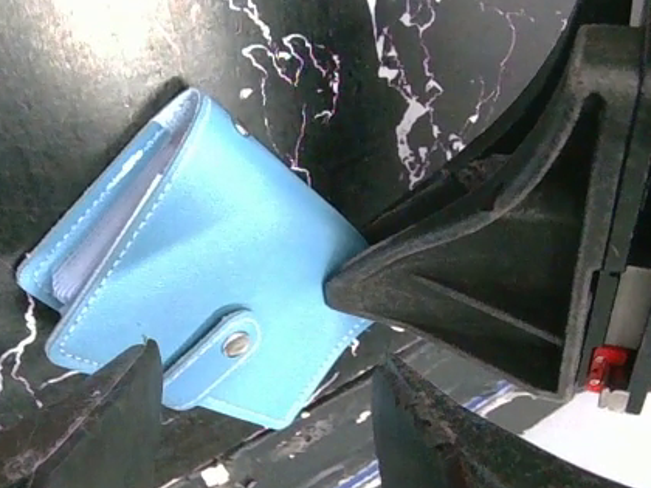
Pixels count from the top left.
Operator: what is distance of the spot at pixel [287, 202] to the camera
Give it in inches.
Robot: About 7.8 in.
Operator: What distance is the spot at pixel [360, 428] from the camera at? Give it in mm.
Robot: About 309 mm.
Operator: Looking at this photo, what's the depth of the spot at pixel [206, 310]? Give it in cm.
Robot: About 19.7 cm.
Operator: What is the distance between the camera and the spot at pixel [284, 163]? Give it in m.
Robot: About 0.212 m.
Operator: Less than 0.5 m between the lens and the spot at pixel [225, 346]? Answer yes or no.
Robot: Yes.
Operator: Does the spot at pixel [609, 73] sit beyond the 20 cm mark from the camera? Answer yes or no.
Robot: No.
